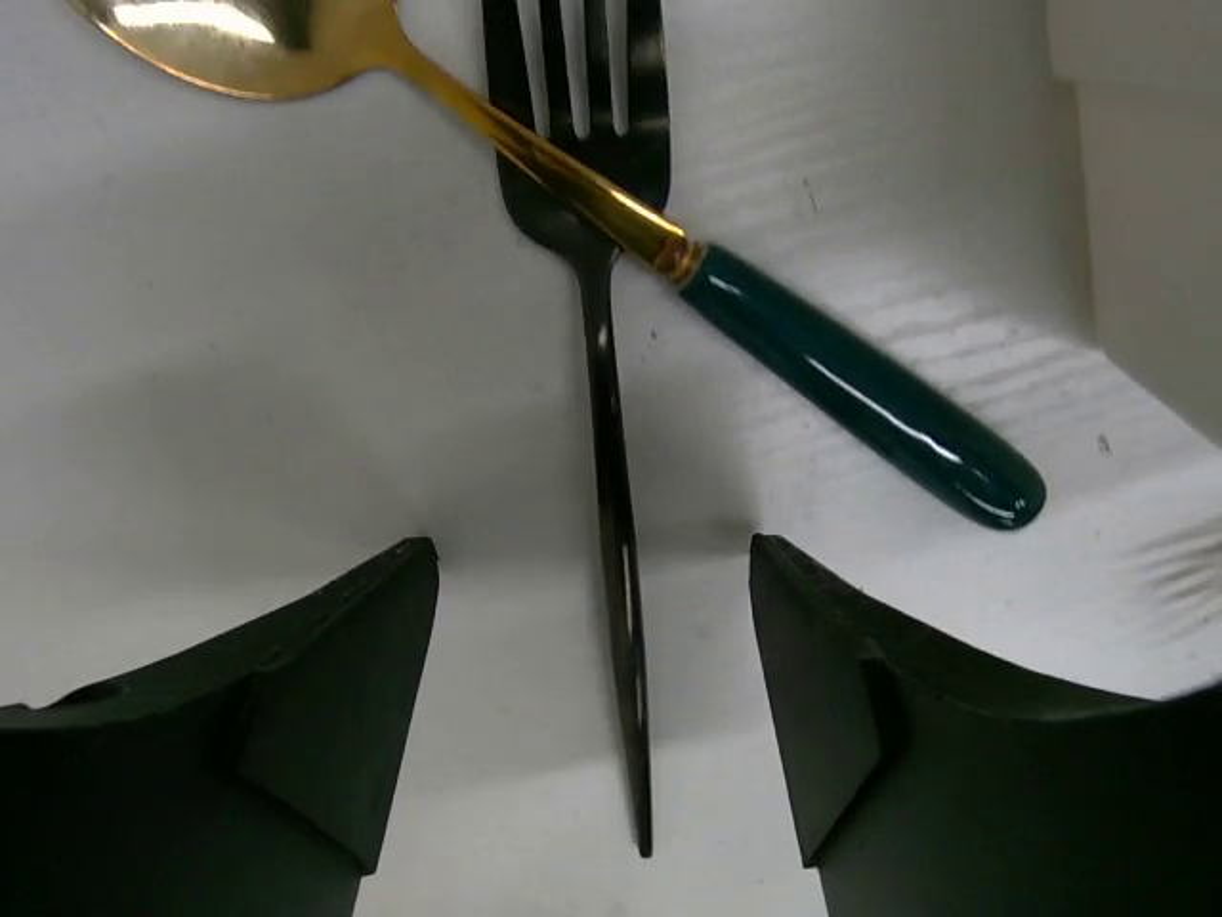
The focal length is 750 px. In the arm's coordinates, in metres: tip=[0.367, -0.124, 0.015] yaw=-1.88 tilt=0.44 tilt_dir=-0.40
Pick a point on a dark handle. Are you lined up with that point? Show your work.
Dark handle: pixel (617, 526)
Spot straight below the gripper: (587, 545)
Error right in the picture ~ 0.006 m
Error up in the picture ~ 0.006 m
Picture right, in the arm's axes = (cos(yaw), sin(yaw)) = (cos(-1.88), sin(-1.88)) = (-0.304, -0.953)
Picture up, in the arm's axes = (-sin(yaw), cos(yaw)) = (0.953, -0.304)
Move = error right * picture right + error up * picture up = 0.006 * (-0.304, -0.953) + 0.006 * (0.953, -0.304) = (0.004, -0.008) m
New position = tip + move = (0.367, -0.124) + (0.004, -0.008) = (0.371, -0.132) m
Distance to move = sqrt(0.004**2 + (-0.008)**2) = 0.009 m
Lined up (within 0.02 m)? 0.009 < 0.02, so yes
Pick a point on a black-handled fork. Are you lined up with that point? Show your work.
Black-handled fork: pixel (634, 157)
Spot straight below the gripper: (587, 545)
Error right in the picture ~ 0.009 m
Error up in the picture ~ 0.073 m
Picture right, in the arm's axes = (cos(yaw), sin(yaw)) = (cos(-1.88), sin(-1.88)) = (-0.304, -0.953)
Picture up, in the arm's axes = (-sin(yaw), cos(yaw)) = (0.953, -0.304)
Move = error right * picture right + error up * picture up = 0.009 * (-0.304, -0.953) + 0.073 * (0.953, -0.304) = (0.067, -0.031) m
New position = tip + move = (0.367, -0.124) + (0.067, -0.031) = (0.434, -0.155) m
Distance to move = sqrt(0.067**2 + (-0.031)**2) = 0.074 m
Lined up (within 0.02 m)? 0.074 >= 0.02, so no
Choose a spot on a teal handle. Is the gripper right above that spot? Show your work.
Teal handle: pixel (846, 377)
Spot straight below the gripper: (587, 545)
Error right in the picture ~ 0.044 m
Error up in the picture ~ 0.038 m
Picture right, in the arm's axes = (cos(yaw), sin(yaw)) = (cos(-1.88), sin(-1.88)) = (-0.304, -0.953)
Picture up, in the arm's axes = (-sin(yaw), cos(yaw)) = (0.953, -0.304)
Move = error right * picture right + error up * picture up = 0.044 * (-0.304, -0.953) + 0.038 * (0.953, -0.304) = (0.023, -0.053) m
New position = tip + move = (0.367, -0.124) + (0.023, -0.053) = (0.390, -0.177) m
Distance to move = sqrt(0.023**2 + (-0.053)**2) = 0.058 m
Lined up (within 0.02 m)? 0.058 >= 0.02, so no
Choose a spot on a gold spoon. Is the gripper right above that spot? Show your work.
Gold spoon: pixel (252, 48)
Spot straight below the gripper: (587, 545)
Error right in the picture ~ -0.046 m
Error up in the picture ~ 0.088 m
Picture right, in the arm's axes = (cos(yaw), sin(yaw)) = (cos(-1.88), sin(-1.88)) = (-0.304, -0.953)
Picture up, in the arm's axes = (-sin(yaw), cos(yaw)) = (0.953, -0.304)
Move = error right * picture right + error up * picture up = -0.046 * (-0.304, -0.953) + 0.088 * (0.953, -0.304) = (0.098, 0.017) m
New position = tip + move = (0.367, -0.124) + (0.098, 0.017) = (0.465, -0.107) m
Distance to move = sqrt(0.098**2 + 0.017**2) = 0.099 m
Lined up (within 0.02 m)? 0.099 >= 0.02, so no
